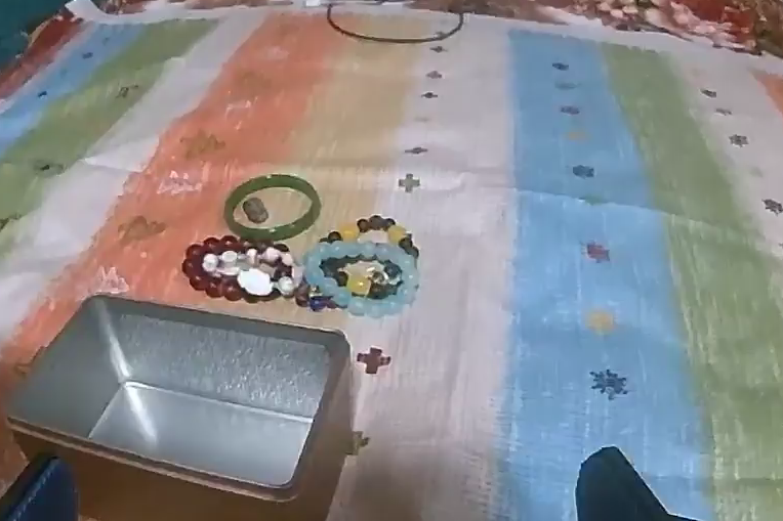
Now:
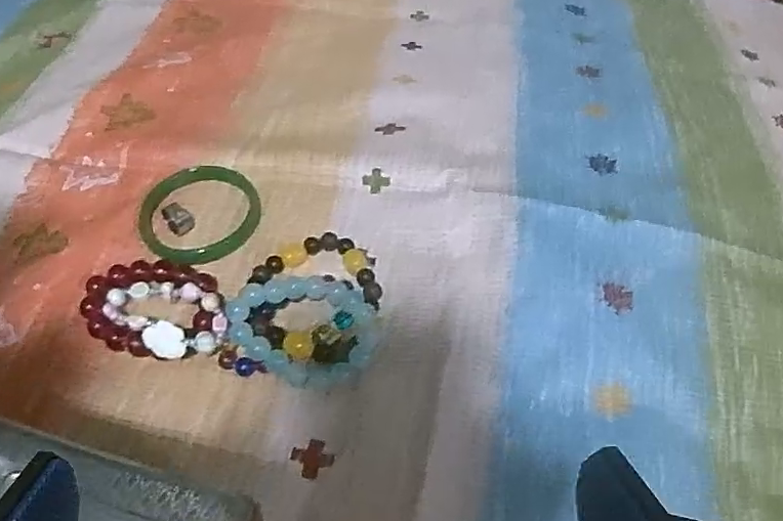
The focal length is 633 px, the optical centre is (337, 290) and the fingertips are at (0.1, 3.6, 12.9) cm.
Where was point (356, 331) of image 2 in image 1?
[401, 276]
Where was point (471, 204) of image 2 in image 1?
[482, 196]
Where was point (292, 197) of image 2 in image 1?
[343, 197]
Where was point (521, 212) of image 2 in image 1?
[519, 199]
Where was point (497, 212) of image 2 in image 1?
[501, 200]
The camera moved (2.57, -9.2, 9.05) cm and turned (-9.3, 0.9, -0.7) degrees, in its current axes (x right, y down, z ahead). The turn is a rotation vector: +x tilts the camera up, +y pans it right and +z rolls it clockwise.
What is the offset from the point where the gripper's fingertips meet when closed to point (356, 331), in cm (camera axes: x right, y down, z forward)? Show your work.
Same point in image 1: (401, 276)
Lens distortion: small
With the camera's turn undone = (401, 276) rotated by (9.3, -0.9, 0.7) degrees = (393, 173)
Disparity in y = 173 - 331 = -158 px
Pixels from centre = 173 - 290 = -117 px
Depth = (focal length · move down - pixels from centre · move ahead) / disparity = (633 · (-9.2) - (-117) · 9.05) / (-158) = (-5823.6 - (-1058.85)) / (-158) = -4764.75 / (-158) = 30.2 cm
Right of the camera = (x - centre x) · depth / focal length = (356 - 337) · 30.2 / 633 = 0.9 cm
Down from the camera = (y - centre y) · depth / focal length = (331 - 290) · 30.2 / 633 = 2.0 cm
From the fingertips = (right, down, depth) - fingertips = (0.9, 2.0, 30.2) - (0.1, 3.6, 12.9) = (0.8, -1.6, 17.3) cm
If I closed now, would that point be between the fingertips? no
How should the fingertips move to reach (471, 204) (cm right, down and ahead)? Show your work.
Same point in image 1: (482, 196)
Lens distortion: small
With the camera's turn undone = (482, 196) rotated by (9.3, -0.9, 0.7) degrees = (479, 90)
Disparity in y = 90 - 204 = -114 px
Pixels from centre = 90 - 290 = -200 px
Depth = (focal length · move down - pixels from centre · move ahead) / disparity = (633 · (-9.2) - (-200) · 9.05) / (-114) = (-5823.6 - (-1810)) / (-114) = -4013.6 / (-114) = 35.2 cm
Right of the camera ≈ 7.6 cm
Down from the camera ≈ -4.9 cm
From the fingertips = (right, down, depth) - fingertips = (7.6, -4.9, 35.2) - (0.1, 3.6, 12.9) = (7.5, -8.5, 22.3) cm
If I closed now, would that point be between the fingertips? no
